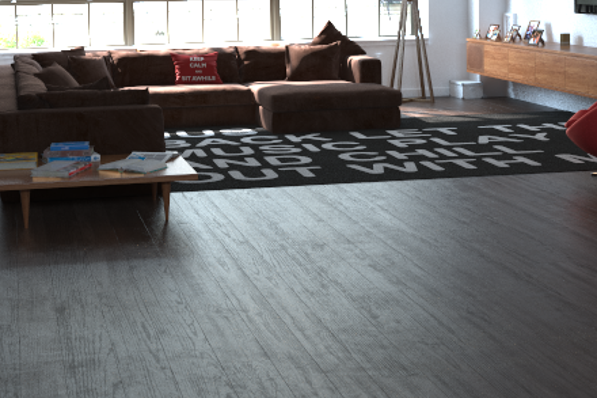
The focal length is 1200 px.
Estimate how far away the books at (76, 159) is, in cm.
718.6
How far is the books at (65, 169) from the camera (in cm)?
677.9
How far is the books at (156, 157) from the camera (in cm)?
720.6
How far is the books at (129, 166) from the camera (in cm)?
684.0
